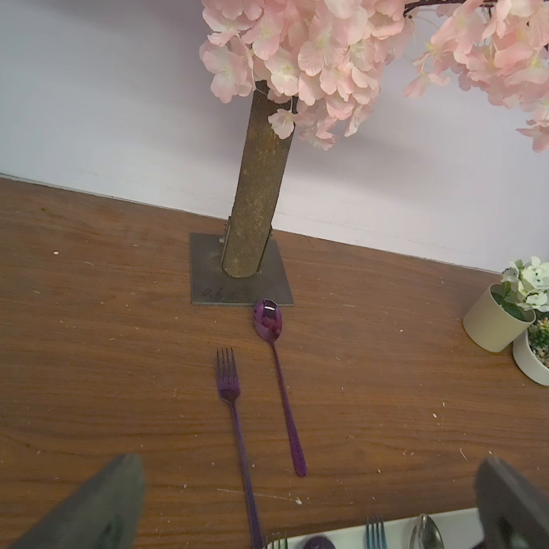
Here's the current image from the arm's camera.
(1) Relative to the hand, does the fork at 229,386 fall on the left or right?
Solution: Left
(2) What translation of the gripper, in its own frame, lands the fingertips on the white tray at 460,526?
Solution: Right: 17.1 cm, down: 32.3 cm and forward: 15.8 cm
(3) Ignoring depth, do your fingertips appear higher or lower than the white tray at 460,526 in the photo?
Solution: Higher
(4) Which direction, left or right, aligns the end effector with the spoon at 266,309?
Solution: Left
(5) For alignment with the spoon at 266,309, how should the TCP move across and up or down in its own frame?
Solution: Left: 5.6 cm and down: 17.7 cm
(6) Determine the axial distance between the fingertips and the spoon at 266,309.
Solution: 34.3 cm
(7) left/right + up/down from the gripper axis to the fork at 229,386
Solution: Left: 9.1 cm and down: 21.1 cm
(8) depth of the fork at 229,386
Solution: 40.7 cm
